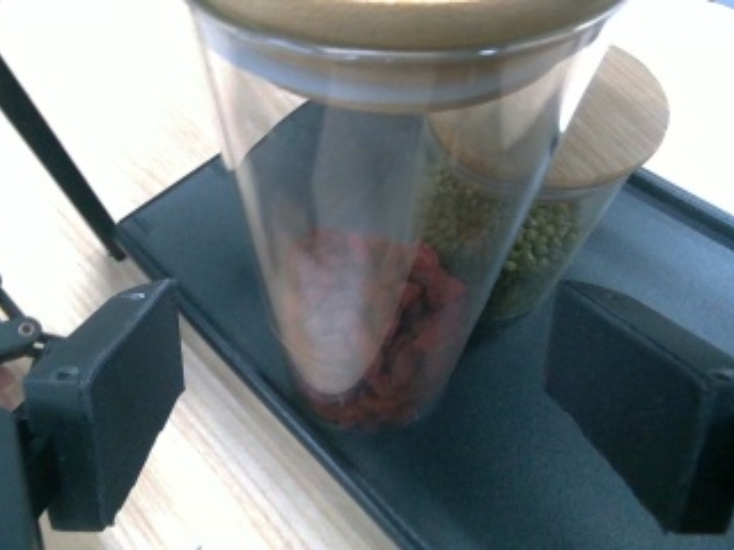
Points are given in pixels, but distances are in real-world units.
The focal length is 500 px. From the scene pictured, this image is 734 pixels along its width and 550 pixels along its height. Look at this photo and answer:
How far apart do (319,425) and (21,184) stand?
21.9 centimetres

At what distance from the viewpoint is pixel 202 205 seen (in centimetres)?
23.8

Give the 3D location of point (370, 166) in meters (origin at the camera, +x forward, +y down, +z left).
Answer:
(0.070, -0.015, 0.000)

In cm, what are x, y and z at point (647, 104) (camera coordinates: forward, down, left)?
(14.8, -4.8, -7.9)

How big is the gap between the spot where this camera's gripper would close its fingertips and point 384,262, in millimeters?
22

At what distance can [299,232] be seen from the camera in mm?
88

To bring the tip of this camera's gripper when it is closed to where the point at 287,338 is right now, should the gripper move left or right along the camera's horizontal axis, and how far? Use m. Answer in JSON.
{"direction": "left", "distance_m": 0.020}

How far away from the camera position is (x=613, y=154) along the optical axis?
0.139 metres

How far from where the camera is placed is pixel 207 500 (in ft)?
0.590

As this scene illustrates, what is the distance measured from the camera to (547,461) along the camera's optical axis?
180mm

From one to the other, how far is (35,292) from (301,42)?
231 mm

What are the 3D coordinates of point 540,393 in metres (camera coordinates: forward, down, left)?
(0.193, 0.044, -0.064)

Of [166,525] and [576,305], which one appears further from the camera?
[166,525]

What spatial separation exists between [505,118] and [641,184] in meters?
0.213

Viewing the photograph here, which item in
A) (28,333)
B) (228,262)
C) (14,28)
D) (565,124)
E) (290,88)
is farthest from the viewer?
(14,28)

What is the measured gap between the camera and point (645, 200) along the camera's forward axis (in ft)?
0.803

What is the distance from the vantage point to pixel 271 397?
7.14 inches

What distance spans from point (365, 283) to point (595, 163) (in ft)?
0.257

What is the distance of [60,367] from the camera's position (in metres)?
0.062

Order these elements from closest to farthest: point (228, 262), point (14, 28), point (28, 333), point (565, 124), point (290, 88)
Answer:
point (290, 88), point (565, 124), point (28, 333), point (228, 262), point (14, 28)

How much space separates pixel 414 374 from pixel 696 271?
0.153 m

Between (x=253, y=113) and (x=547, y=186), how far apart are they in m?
0.094

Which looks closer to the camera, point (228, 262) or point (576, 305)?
point (576, 305)

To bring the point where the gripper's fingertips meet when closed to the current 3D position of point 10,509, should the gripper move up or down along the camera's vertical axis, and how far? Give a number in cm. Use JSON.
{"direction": "down", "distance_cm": 1.7}

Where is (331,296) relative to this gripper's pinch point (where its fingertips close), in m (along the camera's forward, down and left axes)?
(-0.009, -0.002, 0.006)

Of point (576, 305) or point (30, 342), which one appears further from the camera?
point (30, 342)

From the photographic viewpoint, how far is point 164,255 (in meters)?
0.219
